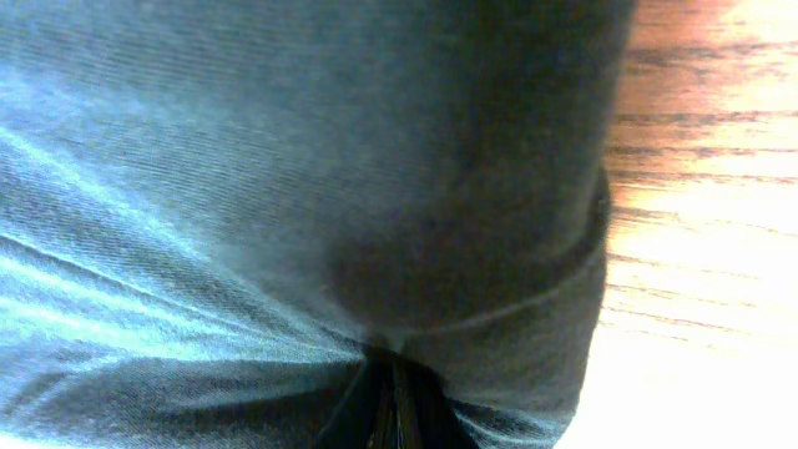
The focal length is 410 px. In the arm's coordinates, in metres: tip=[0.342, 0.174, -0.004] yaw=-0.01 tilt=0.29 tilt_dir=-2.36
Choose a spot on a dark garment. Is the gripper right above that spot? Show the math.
Dark garment: at (303, 182)
Spot straight below the gripper: (394, 371)
Gap right in the picture ≈ -0.015 m
Gap up in the picture ≈ 0.050 m
Picture right, in the arm's axes = (cos(yaw), sin(yaw)) = (cos(-0.01), sin(-0.01)) = (1.000, -0.010)
Picture up, in the arm's axes = (-sin(yaw), cos(yaw)) = (0.010, 1.000)
Move = gap right * picture right + gap up * picture up = -0.015 * (1.000, -0.010) + 0.050 * (0.010, 1.000) = (-0.014, 0.050) m
Goal = tip + move = (0.342, 0.174) + (-0.014, 0.050) = (0.328, 0.224) m
Distance to move = sqrt((-0.014)^2 + 0.050^2) = 0.052 m
Lined up (within 0.02 m)? 0.052 >= 0.02, so no
